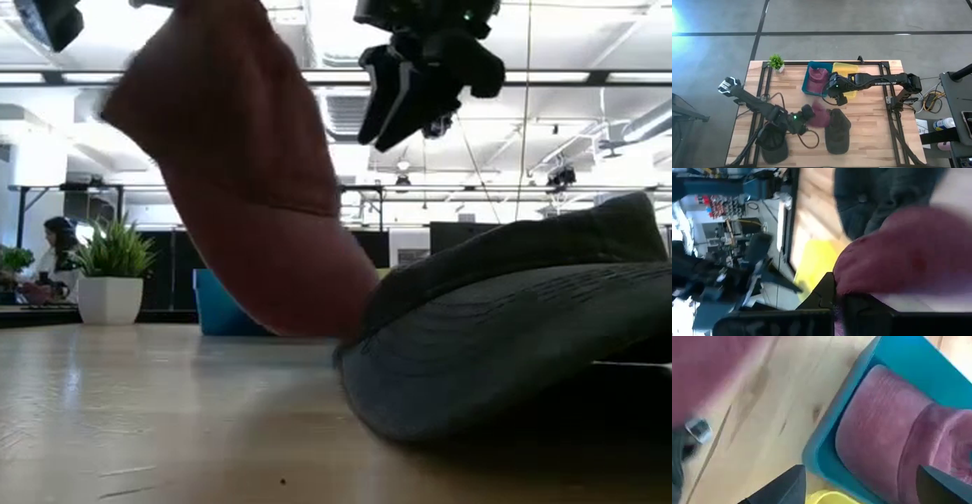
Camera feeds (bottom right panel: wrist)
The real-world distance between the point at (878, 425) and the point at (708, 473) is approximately 17.3 cm.
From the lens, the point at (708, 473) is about 25.5 cm away.
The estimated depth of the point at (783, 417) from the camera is 28.8 cm.
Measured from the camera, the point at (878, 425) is 28.2 cm away.
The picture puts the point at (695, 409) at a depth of 25.9 cm.
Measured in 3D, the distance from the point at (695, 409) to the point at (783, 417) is 8.3 cm.
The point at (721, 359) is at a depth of 27.3 cm.
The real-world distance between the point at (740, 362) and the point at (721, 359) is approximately 1.8 cm.
